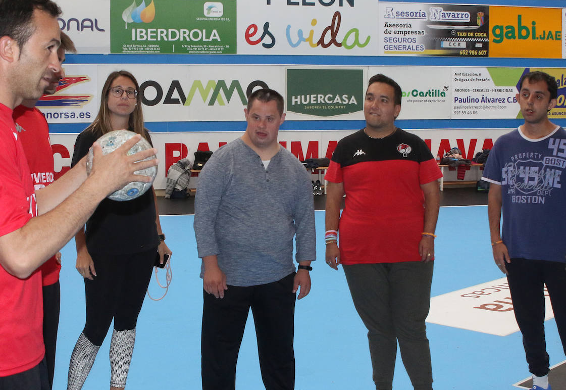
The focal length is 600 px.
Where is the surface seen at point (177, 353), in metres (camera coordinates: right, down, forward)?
(-0.73, 1.11, 4.21)

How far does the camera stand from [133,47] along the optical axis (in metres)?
12.2

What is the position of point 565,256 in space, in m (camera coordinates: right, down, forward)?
(1.55, 0.34, 3.36)

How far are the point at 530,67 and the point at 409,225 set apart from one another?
1217cm

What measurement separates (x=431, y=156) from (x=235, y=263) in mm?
1273

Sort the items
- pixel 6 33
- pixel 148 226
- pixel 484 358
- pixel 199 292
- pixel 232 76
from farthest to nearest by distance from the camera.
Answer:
pixel 232 76 > pixel 199 292 > pixel 484 358 > pixel 148 226 > pixel 6 33

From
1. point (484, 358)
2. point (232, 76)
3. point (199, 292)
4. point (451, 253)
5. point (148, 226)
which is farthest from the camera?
point (232, 76)

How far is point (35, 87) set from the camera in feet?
5.68

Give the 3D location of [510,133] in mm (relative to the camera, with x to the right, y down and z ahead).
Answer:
(1370, -370, 3647)

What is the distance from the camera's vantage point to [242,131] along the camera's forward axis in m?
12.8

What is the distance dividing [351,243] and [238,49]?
9.93m

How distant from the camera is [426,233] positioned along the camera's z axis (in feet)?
11.2

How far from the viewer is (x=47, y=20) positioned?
1.73 meters

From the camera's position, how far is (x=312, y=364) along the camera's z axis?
4041 mm

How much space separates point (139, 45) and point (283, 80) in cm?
310

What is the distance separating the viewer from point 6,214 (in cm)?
153

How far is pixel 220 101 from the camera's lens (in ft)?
41.4

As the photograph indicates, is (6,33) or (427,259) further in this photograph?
(427,259)

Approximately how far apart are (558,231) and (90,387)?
9.52 feet

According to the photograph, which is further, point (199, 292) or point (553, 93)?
point (199, 292)

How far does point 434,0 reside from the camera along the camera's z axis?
13.6 meters

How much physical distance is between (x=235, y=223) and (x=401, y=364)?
5.68ft

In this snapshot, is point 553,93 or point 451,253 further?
point 451,253
